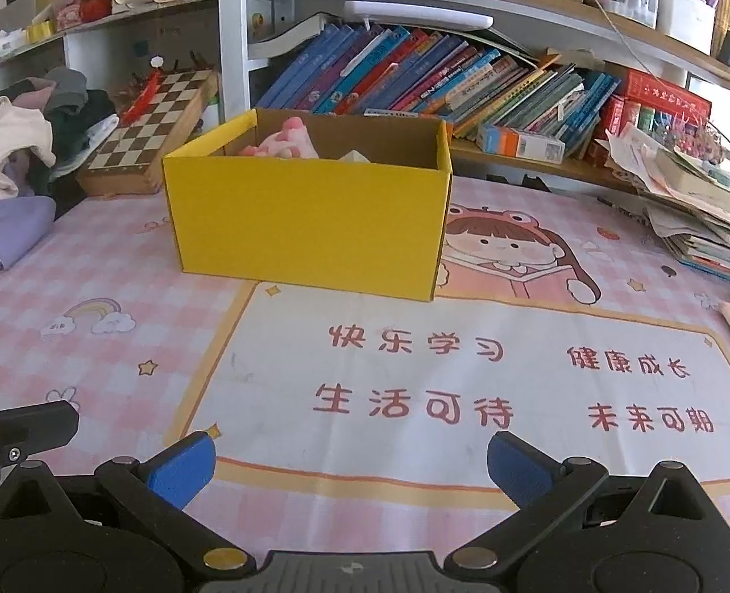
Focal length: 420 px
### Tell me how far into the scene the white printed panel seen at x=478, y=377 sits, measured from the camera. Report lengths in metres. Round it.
From the lens, the white printed panel seen at x=478, y=377 is about 0.30 m away.

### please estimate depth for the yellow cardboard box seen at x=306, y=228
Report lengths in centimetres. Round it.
Relative to the camera, the yellow cardboard box seen at x=306, y=228 sits at a depth of 34 cm.

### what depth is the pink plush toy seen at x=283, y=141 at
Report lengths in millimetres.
The pink plush toy seen at x=283, y=141 sits 440 mm from the camera.

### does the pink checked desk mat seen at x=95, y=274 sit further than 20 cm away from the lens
Yep.

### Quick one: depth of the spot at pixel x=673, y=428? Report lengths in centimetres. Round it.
From the viewpoint of this photo, the spot at pixel x=673, y=428 is 26 cm away.

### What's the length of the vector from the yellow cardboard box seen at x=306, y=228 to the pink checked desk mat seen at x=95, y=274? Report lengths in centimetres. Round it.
The yellow cardboard box seen at x=306, y=228 and the pink checked desk mat seen at x=95, y=274 are 24 cm apart.

